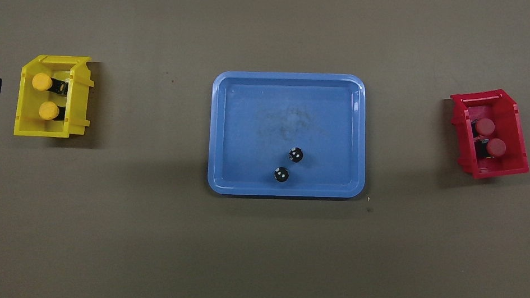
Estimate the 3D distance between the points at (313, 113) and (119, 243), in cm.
50.0
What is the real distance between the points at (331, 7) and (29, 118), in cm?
69.3
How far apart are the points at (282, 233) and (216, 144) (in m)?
0.239
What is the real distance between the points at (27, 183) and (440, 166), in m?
0.905
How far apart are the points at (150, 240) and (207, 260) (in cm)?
13.0
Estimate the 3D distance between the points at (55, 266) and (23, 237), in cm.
9.6
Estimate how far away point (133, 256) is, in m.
0.815
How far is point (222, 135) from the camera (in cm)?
84.1
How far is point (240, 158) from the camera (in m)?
0.844
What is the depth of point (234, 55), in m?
0.878
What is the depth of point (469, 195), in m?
0.839
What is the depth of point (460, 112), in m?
0.798
